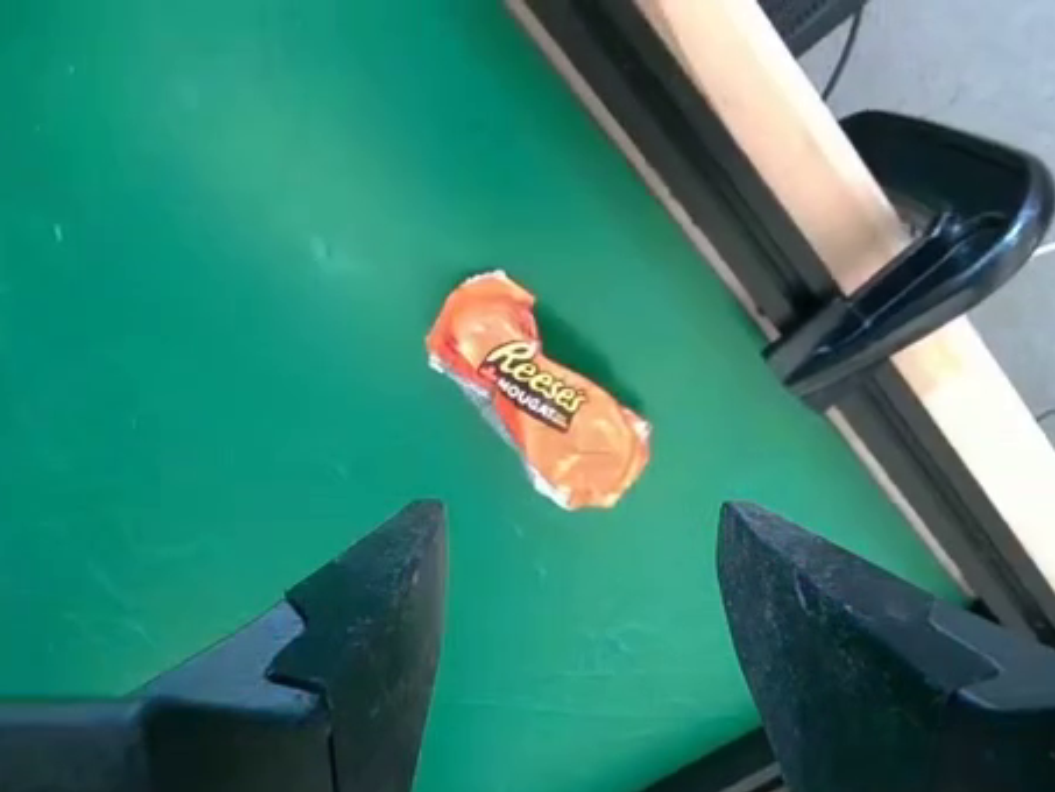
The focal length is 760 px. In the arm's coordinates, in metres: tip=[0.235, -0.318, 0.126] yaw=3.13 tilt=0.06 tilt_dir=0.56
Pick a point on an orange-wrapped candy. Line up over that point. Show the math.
Orange-wrapped candy: at (576, 434)
Spot straight below the gripper: (583, 319)
Error right in the image ~ -0.002 m
Error up in the image ~ -0.028 m
Image right, in the arm's axes = (cos(yaw), sin(yaw)) = (cos(3.13), sin(3.13)) = (-1.000, 0.012)
Image up, in the arm's axes = (-sin(yaw), cos(yaw)) = (-0.012, -1.000)
Move = error right * image right + error up * image up = -0.002 * (-1.000, 0.012) + (-0.028) * (-0.012, -1.000) = (0.002, 0.028) m
New position = tip + move = (0.235, -0.318) + (0.002, 0.028) = (0.237, -0.290) m
Length of the move = sqrt(0.002**2 + 0.028**2) = 0.028 m
Lined up before the move (within 0.02 m)? 0.028 >= 0.02, so no
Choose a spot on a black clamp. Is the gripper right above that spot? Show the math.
Black clamp: at (969, 189)
Spot straight below the gripper: (583, 319)
Error right in the image ~ 0.100 m
Error up in the image ~ 0.039 m
Image right, in the arm's axes = (cos(yaw), sin(yaw)) = (cos(3.13), sin(3.13)) = (-1.000, 0.012)
Image up, in the arm's axes = (-sin(yaw), cos(yaw)) = (-0.012, -1.000)
Move = error right * image right + error up * image up = 0.100 * (-1.000, 0.012) + 0.039 * (-0.012, -1.000) = (-0.100, -0.038) m
New position = tip + move = (0.235, -0.318) + (-0.100, -0.038) = (0.135, -0.356) m
Length of the move = sqrt((-0.100)**2 + (-0.038)**2) = 0.107 m
Lined up (within 0.02 m)? 0.107 >= 0.02, so no
